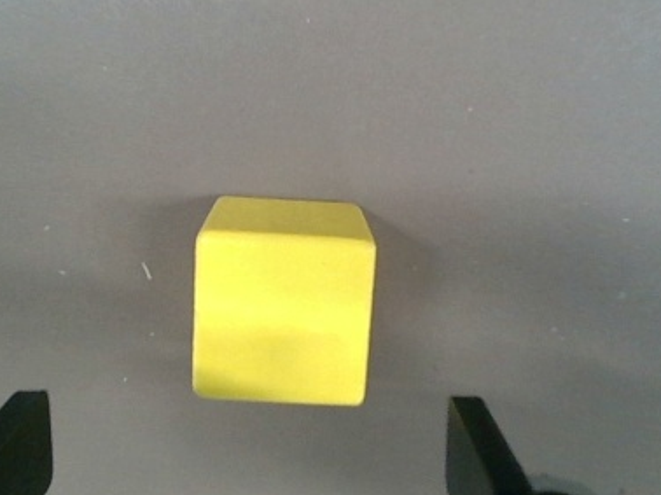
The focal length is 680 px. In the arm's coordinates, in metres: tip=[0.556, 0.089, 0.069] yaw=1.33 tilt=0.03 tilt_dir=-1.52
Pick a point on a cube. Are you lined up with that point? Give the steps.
Cube: pixel (280, 299)
Going straight down, the gripper lands at: (263, 370)
Gap right in the picture ≈ 0.005 m
Gap up in the picture ≈ 0.020 m
Picture right, in the arm's axes = (cos(yaw), sin(yaw)) = (cos(1.33), sin(1.33)) = (0.238, 0.971)
Picture up, in the arm's axes = (-sin(yaw), cos(yaw)) = (-0.971, 0.238)
Move = gap right × picture right + gap up × picture up = 0.005 × (0.238, 0.971) + 0.020 × (-0.971, 0.238) = (-0.018, 0.010) m
New position = tip + move = (0.556, 0.089) + (-0.018, 0.010) = (0.538, 0.099) m
Length of the move = √((-0.018)² + 0.010²) = 0.021 m
Lined up (within 0.02 m)? 0.021 ≥ 0.02, so no
